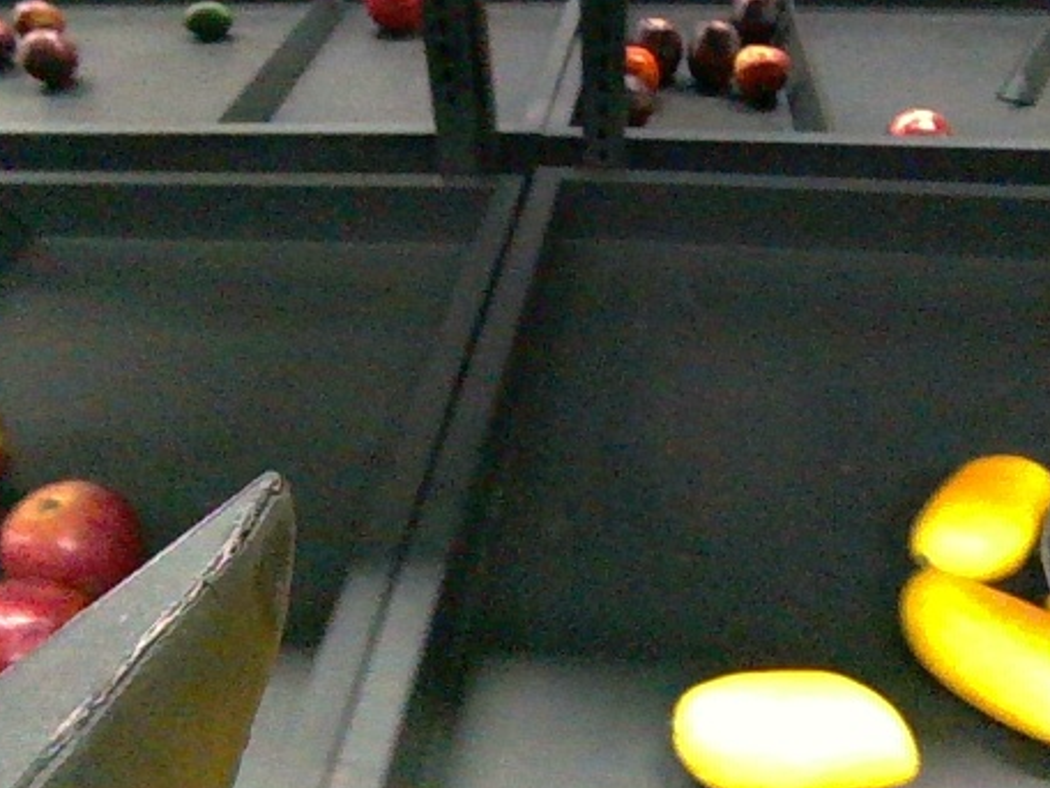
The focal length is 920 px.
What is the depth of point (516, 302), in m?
0.733
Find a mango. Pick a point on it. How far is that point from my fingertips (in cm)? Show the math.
Where the fingertips would meet: at (664, 514), depth ≈ 10.0 cm
Mango: at (779, 740), depth ≈ 44.1 cm
Ahead = object depth - fingertip depth = 44.1 - 10.0 = 34.1 cm
Right of the fingertips ≈ 8.2 cm
Down from the fingertips ≈ 18.6 cm
Straight-line distance = √(ahead² + right² + down²) = √(34.1² + 8.2² + 18.6²) = 39.7 cm
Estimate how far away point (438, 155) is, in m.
0.901
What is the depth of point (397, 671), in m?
0.446
